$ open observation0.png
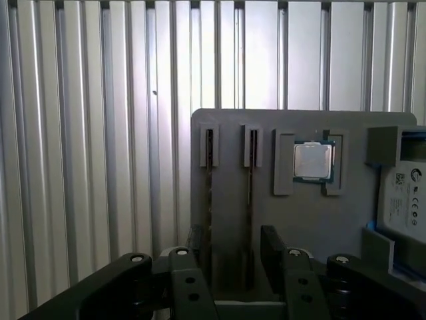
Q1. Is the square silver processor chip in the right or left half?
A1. Right.

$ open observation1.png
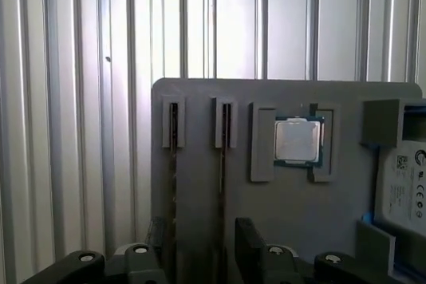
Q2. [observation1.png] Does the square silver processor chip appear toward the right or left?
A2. Right.

